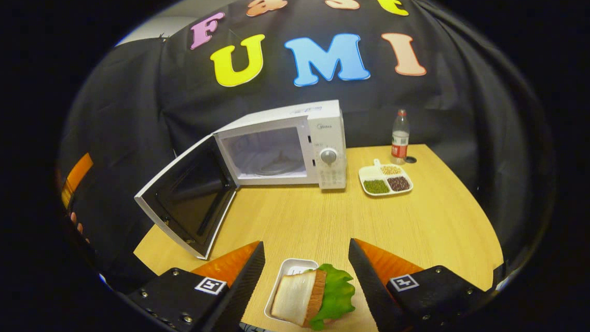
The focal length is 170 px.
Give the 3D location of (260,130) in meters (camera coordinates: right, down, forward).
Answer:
(-0.094, -0.110, 0.441)

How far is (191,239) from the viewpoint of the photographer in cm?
28.6

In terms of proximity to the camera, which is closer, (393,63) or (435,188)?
(435,188)

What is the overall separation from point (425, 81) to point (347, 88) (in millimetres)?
399

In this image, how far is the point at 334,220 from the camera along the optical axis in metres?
0.38

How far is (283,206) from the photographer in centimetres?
46.2

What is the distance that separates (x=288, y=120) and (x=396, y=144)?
386 mm

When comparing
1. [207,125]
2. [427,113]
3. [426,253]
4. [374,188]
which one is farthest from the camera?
[207,125]

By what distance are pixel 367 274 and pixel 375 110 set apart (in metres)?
0.74

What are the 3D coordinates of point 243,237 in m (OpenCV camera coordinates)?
(-0.134, 0.205, 0.374)

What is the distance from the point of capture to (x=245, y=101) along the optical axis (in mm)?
730

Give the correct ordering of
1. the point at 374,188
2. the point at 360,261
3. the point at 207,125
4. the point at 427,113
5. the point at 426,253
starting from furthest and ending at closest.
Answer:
the point at 207,125 > the point at 427,113 > the point at 374,188 > the point at 426,253 > the point at 360,261

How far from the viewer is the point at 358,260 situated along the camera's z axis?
0.340ft

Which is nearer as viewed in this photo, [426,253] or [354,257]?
[354,257]

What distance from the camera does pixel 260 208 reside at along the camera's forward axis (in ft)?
1.55

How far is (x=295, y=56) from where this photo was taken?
0.59 metres

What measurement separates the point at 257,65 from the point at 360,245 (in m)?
0.83

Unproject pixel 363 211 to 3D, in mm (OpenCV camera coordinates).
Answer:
(173, 131, 381)

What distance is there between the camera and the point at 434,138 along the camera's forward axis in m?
0.61

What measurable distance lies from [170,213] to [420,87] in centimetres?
100.7

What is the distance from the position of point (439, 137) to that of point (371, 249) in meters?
0.86

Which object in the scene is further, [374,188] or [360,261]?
[374,188]

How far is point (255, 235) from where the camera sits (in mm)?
377
